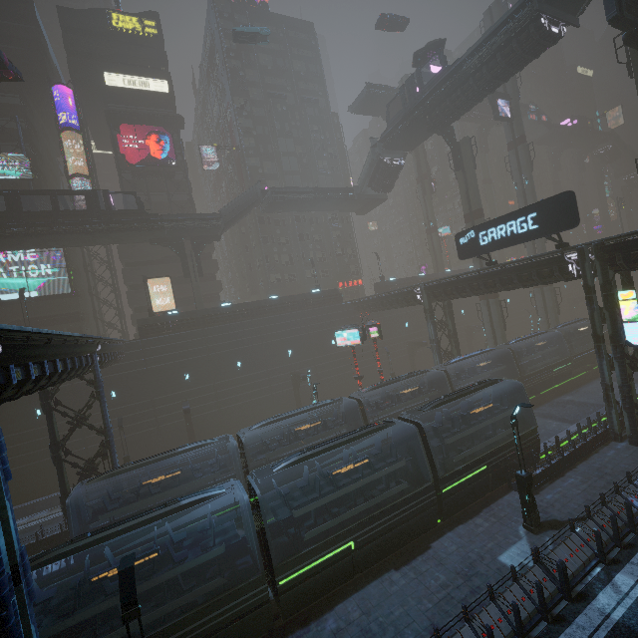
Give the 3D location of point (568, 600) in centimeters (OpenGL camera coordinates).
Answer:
(828, -934, -1058)

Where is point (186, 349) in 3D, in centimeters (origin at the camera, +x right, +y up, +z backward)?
(-1392, -320, -3362)

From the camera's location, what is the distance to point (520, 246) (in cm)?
7500

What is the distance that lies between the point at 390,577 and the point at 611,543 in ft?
28.2

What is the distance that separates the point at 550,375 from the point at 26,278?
56.8 meters

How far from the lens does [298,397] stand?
37.5m

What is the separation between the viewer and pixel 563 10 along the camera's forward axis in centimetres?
2327

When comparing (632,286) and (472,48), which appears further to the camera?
(472,48)

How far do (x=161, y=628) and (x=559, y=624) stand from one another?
40.9ft

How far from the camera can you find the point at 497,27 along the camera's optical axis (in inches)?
960

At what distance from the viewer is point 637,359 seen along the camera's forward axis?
19094 mm

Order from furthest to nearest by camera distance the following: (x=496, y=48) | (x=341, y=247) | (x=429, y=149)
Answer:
(x=429, y=149)
(x=341, y=247)
(x=496, y=48)

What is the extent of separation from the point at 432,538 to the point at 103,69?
6031cm

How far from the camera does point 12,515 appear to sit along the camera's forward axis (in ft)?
25.1

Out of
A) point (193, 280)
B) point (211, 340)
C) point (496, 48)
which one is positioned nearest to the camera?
point (496, 48)

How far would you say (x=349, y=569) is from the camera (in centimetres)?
1305

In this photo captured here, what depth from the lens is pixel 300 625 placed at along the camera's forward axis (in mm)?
11586

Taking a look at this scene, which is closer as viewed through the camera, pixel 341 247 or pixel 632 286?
pixel 632 286

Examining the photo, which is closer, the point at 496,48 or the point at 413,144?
the point at 496,48

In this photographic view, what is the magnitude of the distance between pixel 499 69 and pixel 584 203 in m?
72.0

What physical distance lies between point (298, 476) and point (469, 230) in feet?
65.5

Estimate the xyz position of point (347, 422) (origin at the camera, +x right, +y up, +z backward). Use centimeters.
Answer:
(209, -759, -2347)

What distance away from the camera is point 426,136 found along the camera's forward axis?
37.3 meters
